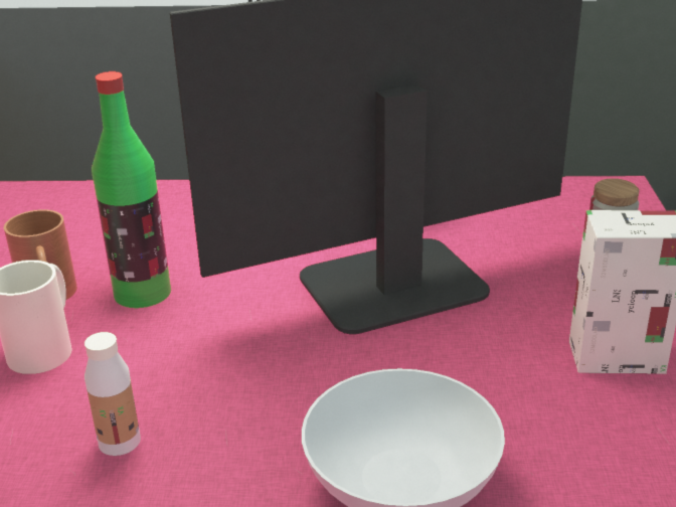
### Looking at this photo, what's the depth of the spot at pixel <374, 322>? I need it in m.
1.118 m

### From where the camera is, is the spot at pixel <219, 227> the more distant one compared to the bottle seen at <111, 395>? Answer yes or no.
yes

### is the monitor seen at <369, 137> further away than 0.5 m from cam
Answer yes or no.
yes

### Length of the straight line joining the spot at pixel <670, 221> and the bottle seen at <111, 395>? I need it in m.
0.616 m

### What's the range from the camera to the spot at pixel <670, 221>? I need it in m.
0.970 m

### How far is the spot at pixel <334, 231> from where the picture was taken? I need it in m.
1.126 m

